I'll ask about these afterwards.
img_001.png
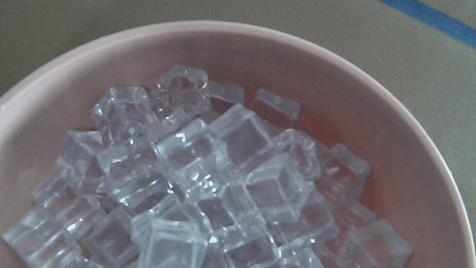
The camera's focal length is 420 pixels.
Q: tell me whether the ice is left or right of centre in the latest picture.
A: left
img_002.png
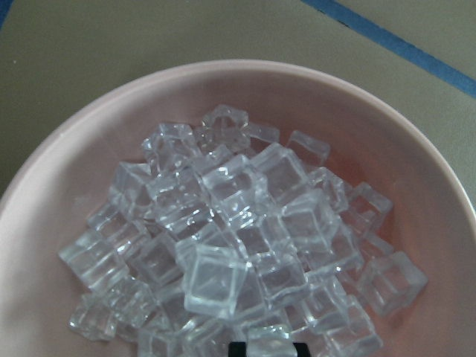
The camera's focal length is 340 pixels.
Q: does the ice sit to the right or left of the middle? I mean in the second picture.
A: right
